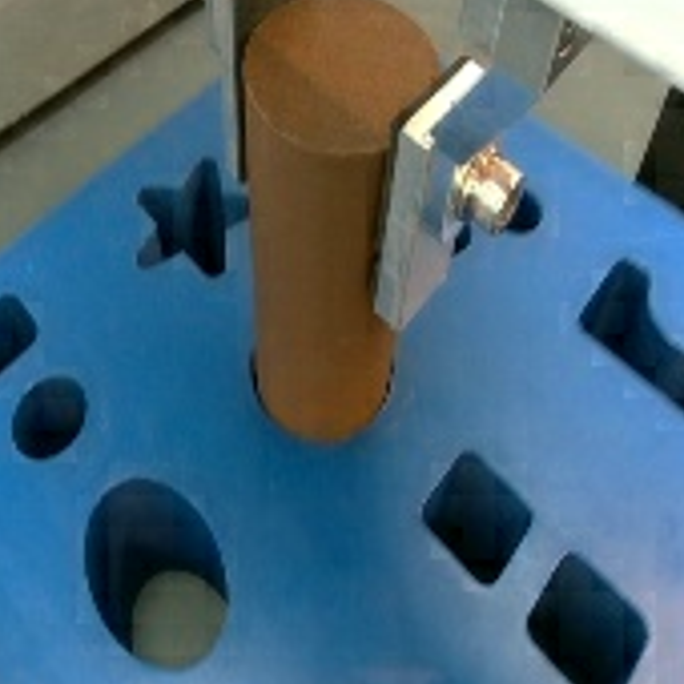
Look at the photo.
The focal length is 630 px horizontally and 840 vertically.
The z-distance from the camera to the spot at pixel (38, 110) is 31 centimetres.
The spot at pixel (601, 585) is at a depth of 16 centimetres.
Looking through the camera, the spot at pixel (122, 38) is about 33 centimetres away.
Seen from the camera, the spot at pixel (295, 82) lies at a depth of 12 centimetres.
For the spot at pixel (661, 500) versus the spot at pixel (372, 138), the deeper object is the spot at pixel (661, 500).
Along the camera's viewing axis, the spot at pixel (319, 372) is 16 centimetres out.
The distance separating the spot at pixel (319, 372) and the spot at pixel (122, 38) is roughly 25 centimetres.
